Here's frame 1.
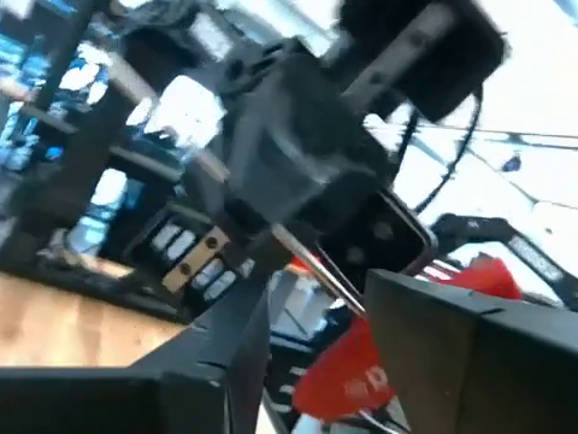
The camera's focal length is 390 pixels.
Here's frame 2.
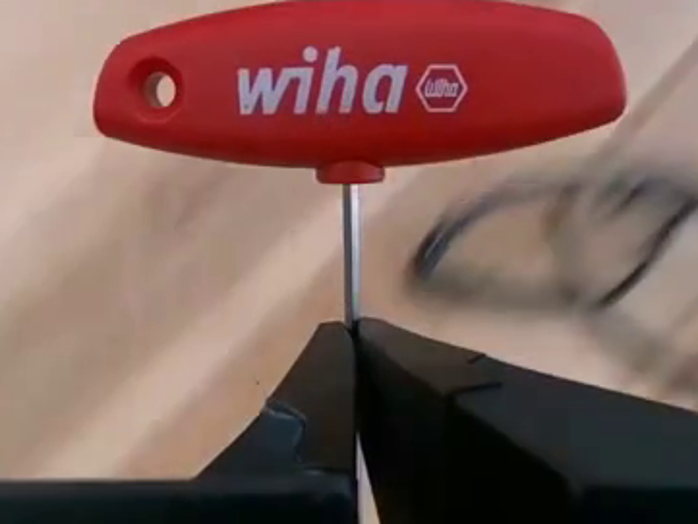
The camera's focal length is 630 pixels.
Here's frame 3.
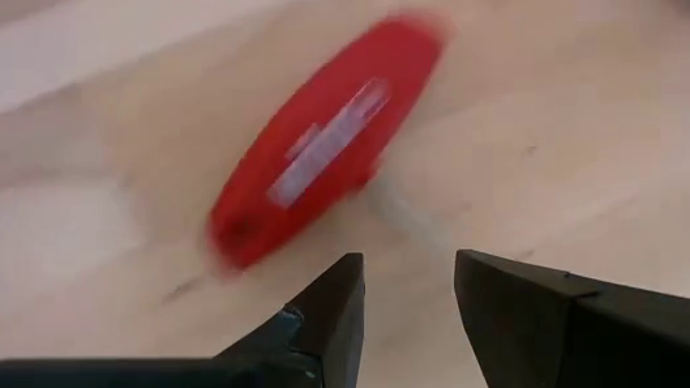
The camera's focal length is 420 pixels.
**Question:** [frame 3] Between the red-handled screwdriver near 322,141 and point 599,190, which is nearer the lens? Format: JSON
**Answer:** {"estimate": "red-handled screwdriver near 322,141"}

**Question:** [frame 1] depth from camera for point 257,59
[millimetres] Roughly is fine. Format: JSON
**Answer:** {"estimate_mm": 280}

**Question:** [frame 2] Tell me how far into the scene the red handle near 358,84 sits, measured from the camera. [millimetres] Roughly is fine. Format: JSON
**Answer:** {"estimate_mm": 90}

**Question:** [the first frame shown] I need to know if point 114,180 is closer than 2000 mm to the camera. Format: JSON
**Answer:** {"estimate": true}

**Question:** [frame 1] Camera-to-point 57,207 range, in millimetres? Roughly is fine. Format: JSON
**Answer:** {"estimate_mm": 555}

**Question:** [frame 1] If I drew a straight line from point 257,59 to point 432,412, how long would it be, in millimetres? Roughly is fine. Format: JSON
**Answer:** {"estimate_mm": 263}

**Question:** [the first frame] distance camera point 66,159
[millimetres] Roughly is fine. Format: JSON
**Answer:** {"estimate_mm": 539}

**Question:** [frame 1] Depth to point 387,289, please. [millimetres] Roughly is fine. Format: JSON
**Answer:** {"estimate_mm": 89}

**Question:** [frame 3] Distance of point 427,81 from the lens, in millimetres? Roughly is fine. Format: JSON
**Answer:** {"estimate_mm": 104}

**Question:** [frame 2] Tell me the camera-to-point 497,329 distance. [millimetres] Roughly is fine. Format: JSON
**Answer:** {"estimate_mm": 226}

